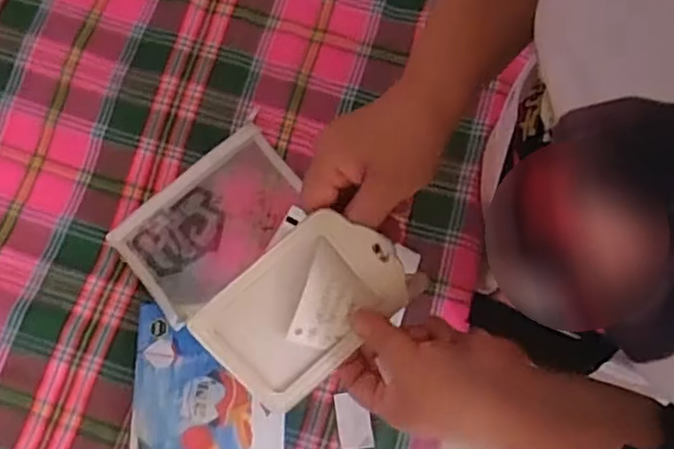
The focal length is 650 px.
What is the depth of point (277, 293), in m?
0.41
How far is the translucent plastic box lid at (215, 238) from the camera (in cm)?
67.0
